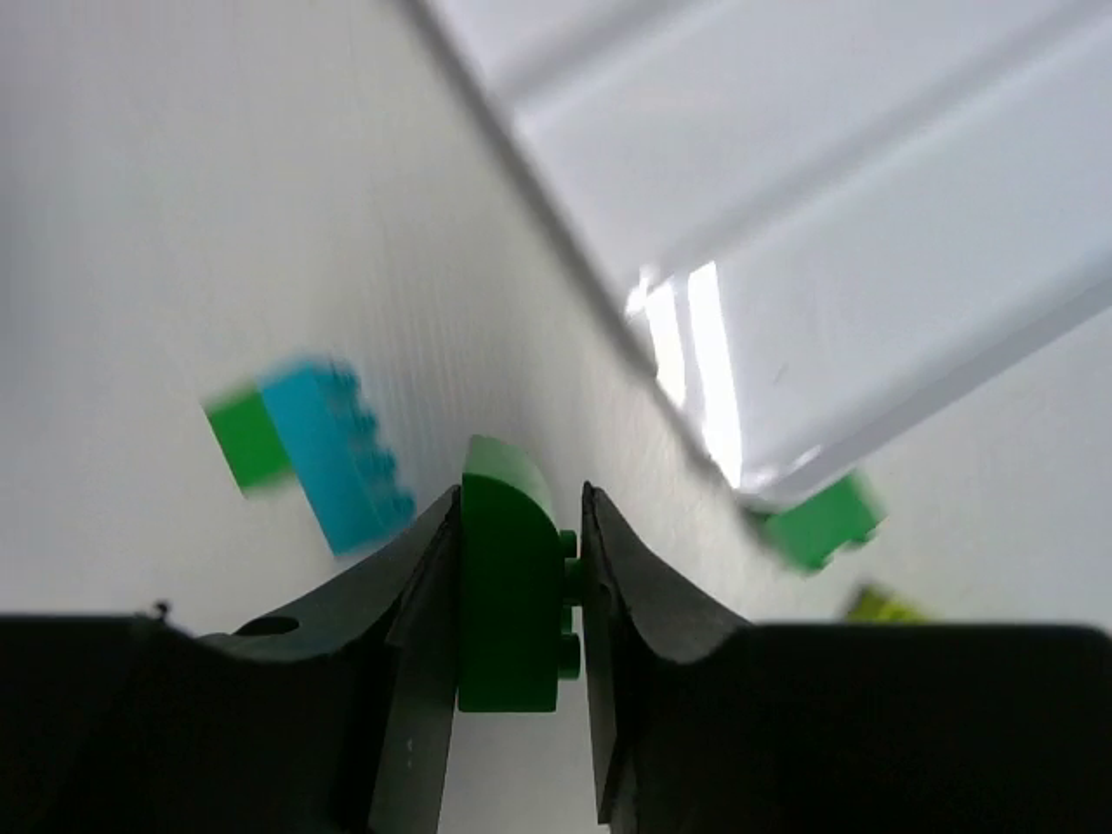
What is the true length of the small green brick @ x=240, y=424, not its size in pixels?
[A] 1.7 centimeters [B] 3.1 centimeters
B

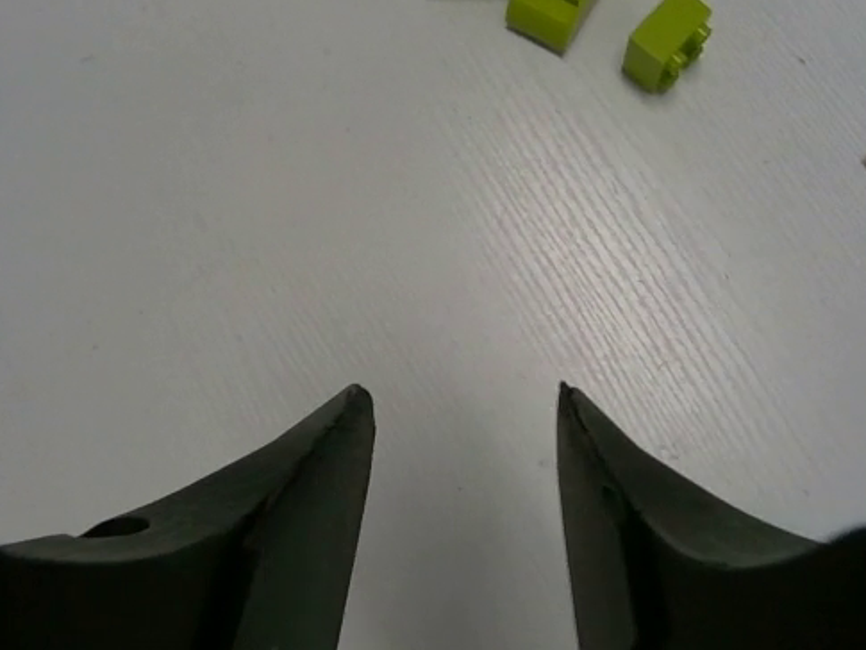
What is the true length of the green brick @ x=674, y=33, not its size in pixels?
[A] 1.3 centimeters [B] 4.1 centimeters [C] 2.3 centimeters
B

